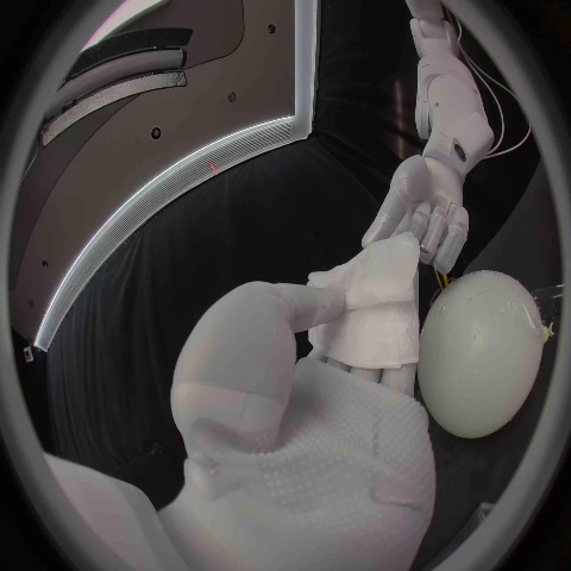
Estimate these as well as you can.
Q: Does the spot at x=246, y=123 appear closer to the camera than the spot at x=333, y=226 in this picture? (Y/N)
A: N
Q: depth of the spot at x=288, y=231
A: Somewhere near 34.7 inches.
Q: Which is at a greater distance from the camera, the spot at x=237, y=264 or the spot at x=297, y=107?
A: The spot at x=297, y=107 sits farther back.
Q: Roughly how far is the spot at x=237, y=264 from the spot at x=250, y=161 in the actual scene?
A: roughly 36.4 inches
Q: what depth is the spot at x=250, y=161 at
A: Depth: 49.2 inches.
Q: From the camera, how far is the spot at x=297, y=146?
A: Around 53.9 inches.
